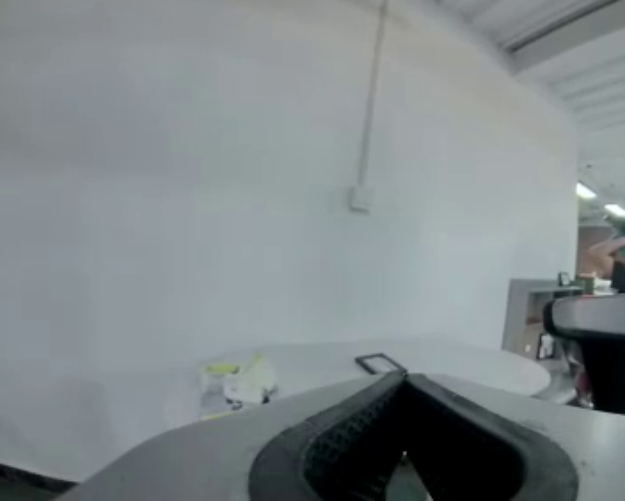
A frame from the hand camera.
Tell me how far into the scene pixel (256, 25) sits, measured from the camera. (in centimetres)
Answer:
91.8
Tell me how far into the scene pixel (581, 162) sits, measured from the camera. (in centimetres)
Answer:
218.5
Tell me how far into the scene pixel (180, 157) sits, measured from the camera. (in centimetres)
Answer:
90.5
Tell me how far into the scene pixel (419, 295) sits, measured from the camera. (in centimetres)
Answer:
113.1
Tell me how far into the scene pixel (293, 373) sits, measured from the camera. (in centimetres)
Answer:
80.0
Tell me how far into the scene pixel (517, 160) sits, measured from the camera. (in centimetres)
Answer:
126.2
